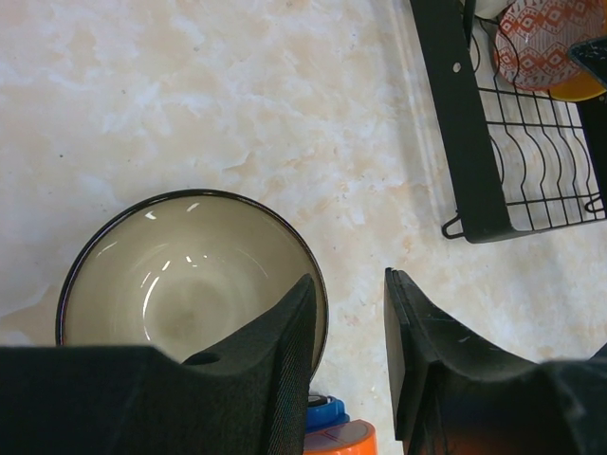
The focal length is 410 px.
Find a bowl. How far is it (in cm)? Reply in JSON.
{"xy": [190, 264], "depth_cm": 26.2}
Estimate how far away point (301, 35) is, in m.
0.35
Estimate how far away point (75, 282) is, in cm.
17.7
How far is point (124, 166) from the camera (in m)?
0.26
